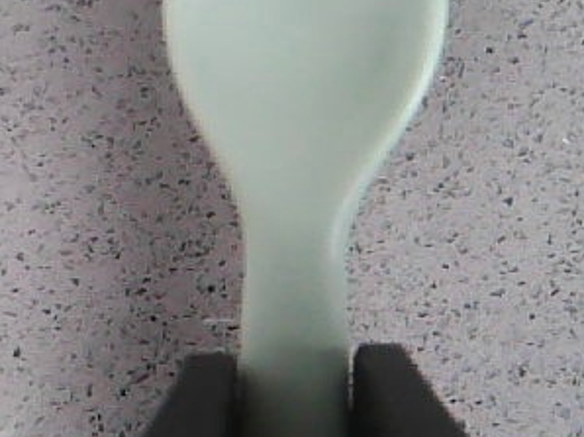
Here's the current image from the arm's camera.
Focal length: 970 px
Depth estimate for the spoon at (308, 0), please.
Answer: Roughly 0.129 meters
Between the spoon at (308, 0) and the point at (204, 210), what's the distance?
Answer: Roughly 0.159 meters
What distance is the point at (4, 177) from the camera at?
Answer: Roughly 0.283 meters
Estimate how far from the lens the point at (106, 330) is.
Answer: Roughly 0.280 meters
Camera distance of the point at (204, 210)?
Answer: Roughly 0.283 meters
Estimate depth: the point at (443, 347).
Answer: Roughly 0.281 meters
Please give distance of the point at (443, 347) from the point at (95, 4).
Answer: Roughly 0.145 meters
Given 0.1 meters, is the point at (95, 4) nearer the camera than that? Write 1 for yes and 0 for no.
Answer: 0
